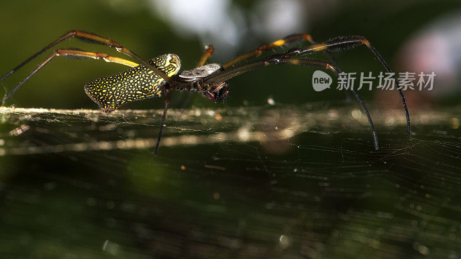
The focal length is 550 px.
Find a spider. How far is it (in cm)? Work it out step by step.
Location: (192, 80)
Opposite edges: (1, 80), (387, 66)
Apparent size = √((387 − 1)² + (80 − 66)²) = 386 px
Actual size ≈ 9.5 cm
Depth = focal length × actual size / apparent size = 550 × 9.5 / 386 = 13.5 cm
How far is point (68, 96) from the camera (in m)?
0.174
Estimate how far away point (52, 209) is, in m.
0.154
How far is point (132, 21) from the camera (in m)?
0.181
